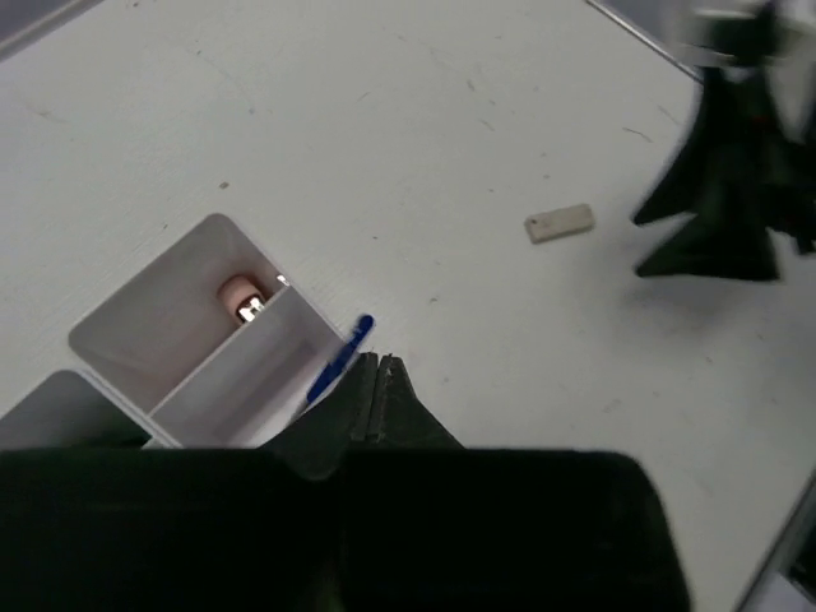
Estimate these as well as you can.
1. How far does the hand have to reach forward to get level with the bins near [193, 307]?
10.4cm.
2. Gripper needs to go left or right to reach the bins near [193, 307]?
Looks like left.
